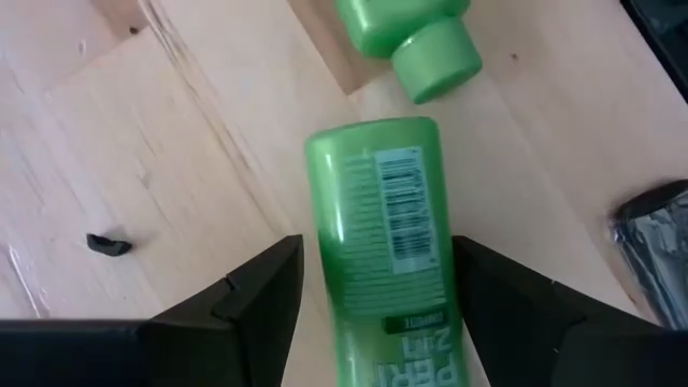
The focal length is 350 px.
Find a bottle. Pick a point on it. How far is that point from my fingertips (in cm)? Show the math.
Where the fingertips would meet: at (378, 257), depth ~ 11.0 cm
Bottle: at (373, 160), depth ~ 8.0 cm
Forward = object depth - fingertip depth = 8.0 - 11.0 = -3.0 cm
Right of the fingertips ~ -0.4 cm
Down from the fingertips ~ -2.7 cm
Distance = sqrt(forward**2 + right**2 + down**2) = sqrt((-3.0)**2 + (-0.4)**2 + (-2.7)**2) = 4.1 cm
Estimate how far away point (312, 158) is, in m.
0.086
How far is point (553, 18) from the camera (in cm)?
11.1
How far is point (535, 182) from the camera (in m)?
0.110
